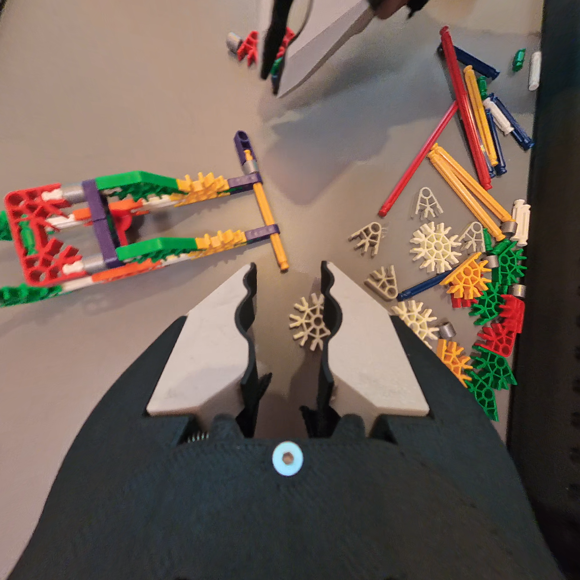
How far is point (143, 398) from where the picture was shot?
0.064 m

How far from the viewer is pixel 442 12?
0.209 m

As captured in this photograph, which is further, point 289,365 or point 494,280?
point 494,280

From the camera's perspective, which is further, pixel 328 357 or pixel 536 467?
pixel 536 467

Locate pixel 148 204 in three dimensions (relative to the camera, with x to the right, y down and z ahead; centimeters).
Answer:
(-8.7, -5.3, 15.0)

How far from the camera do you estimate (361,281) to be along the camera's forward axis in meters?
0.174

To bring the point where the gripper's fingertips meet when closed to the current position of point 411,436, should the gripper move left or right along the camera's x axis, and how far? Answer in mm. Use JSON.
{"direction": "right", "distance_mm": 28}

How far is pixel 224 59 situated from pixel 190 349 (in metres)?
0.216

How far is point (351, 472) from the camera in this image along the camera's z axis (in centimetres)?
4.7

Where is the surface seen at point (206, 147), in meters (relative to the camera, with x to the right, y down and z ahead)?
(-0.059, -0.100, 0.171)

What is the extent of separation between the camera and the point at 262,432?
154 millimetres

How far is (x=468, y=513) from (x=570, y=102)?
0.996ft

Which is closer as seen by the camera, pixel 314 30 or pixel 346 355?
pixel 346 355

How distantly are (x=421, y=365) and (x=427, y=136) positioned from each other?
0.659ft

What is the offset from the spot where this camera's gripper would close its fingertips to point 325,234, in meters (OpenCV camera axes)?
(0.025, -0.024, 0.023)

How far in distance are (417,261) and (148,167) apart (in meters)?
0.200

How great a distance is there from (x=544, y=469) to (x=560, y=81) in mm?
293

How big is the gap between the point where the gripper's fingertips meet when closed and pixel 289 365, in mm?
66

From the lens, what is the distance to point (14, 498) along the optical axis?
0.134 meters

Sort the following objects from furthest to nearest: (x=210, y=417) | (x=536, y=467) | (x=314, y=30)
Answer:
(x=536, y=467), (x=314, y=30), (x=210, y=417)

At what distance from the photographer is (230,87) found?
17.8 centimetres

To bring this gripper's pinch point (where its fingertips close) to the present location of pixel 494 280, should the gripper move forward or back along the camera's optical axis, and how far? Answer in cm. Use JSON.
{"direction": "forward", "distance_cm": 3.2}

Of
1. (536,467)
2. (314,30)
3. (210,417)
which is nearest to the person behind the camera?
(210,417)

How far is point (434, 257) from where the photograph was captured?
17.6 centimetres

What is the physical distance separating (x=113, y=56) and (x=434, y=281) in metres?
0.275

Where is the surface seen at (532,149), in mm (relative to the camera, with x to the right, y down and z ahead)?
(203, -118, 204)

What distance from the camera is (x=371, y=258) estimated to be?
0.580ft
